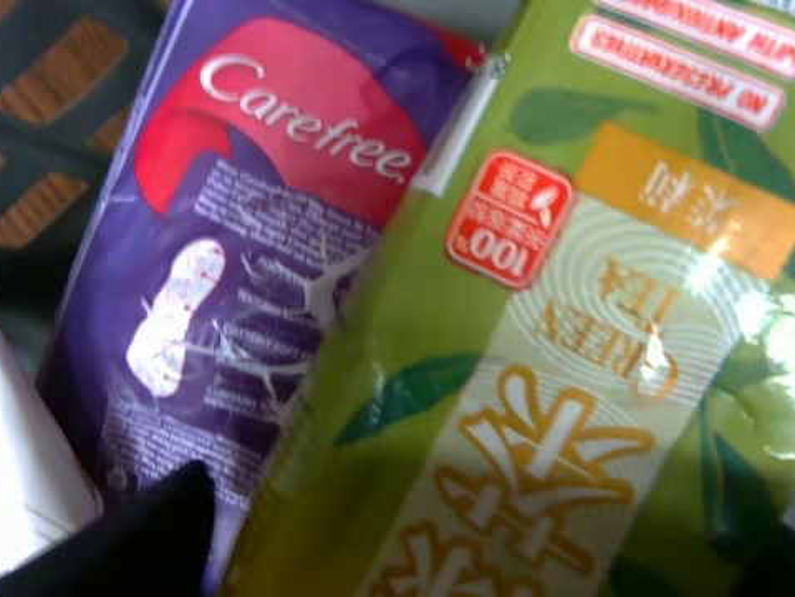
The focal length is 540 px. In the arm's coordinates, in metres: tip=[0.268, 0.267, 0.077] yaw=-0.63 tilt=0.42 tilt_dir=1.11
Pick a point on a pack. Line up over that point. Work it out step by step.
Pack: at (298, 97)
Where the gripper would land: (422, 490)
Error right in the picture ≈ -0.024 m
Error up in the picture ≈ 0.070 m
Picture right, in the arm's axes = (cos(yaw), sin(yaw)) = (cos(-0.63), sin(-0.63)) = (0.808, -0.589)
Picture up, in the arm's axes = (-sin(yaw), cos(yaw)) = (0.589, 0.808)
Move = error right * picture right + error up * picture up = -0.024 * (0.808, -0.589) + 0.070 * (0.589, 0.808) = (0.022, 0.071) m
Target = tip + move = (0.268, 0.267) + (0.022, 0.071) = (0.290, 0.338) m
Length of the move = sqrt(0.022^2 + 0.071^2) = 0.074 m
Already lined up (within 0.02 m)? 0.074 >= 0.02, so no
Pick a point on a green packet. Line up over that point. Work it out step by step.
Green packet: at (597, 350)
Where the gripper would land: (422, 490)
Error right in the picture ≈ 0.022 m
Error up in the picture ≈ 0.030 m
Picture right, in the arm's axes = (cos(yaw), sin(yaw)) = (cos(-0.63), sin(-0.63)) = (0.808, -0.589)
Picture up, in the arm's axes = (-sin(yaw), cos(yaw)) = (0.589, 0.808)
Move = error right * picture right + error up * picture up = 0.022 * (0.808, -0.589) + 0.030 * (0.589, 0.808) = (0.035, 0.011) m
Target = tip + move = (0.268, 0.267) + (0.035, 0.011) = (0.303, 0.278) m
Length of the move = sqrt(0.035^2 + 0.011^2) = 0.037 m
Already lined up (within 0.02 m)? 0.037 >= 0.02, so no
